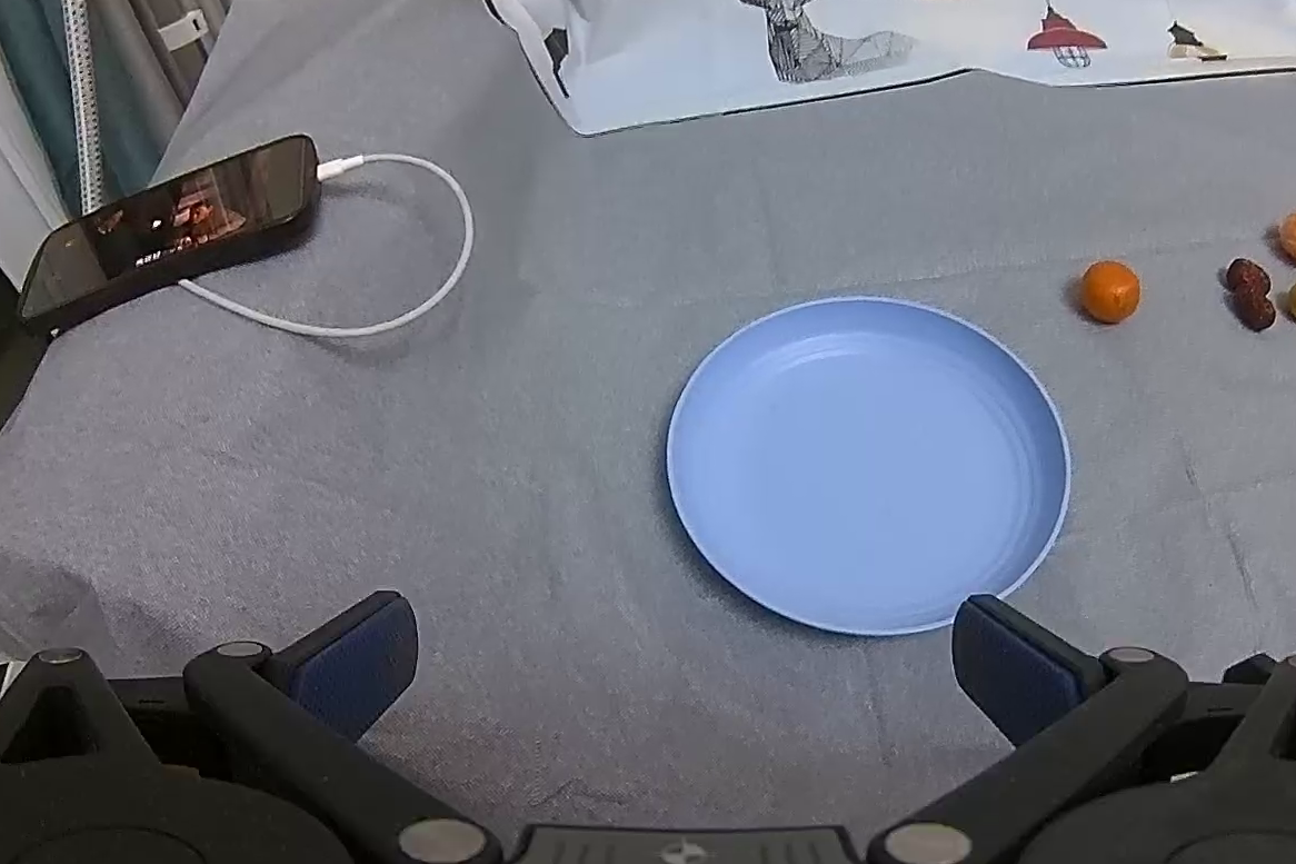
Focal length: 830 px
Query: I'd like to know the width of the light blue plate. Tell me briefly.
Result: It measures about 19.6 centimeters.
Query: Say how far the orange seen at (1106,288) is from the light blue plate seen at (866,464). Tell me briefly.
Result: It's about 18.7 centimeters.
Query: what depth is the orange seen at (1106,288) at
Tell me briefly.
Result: It's about 43.8 centimeters away.
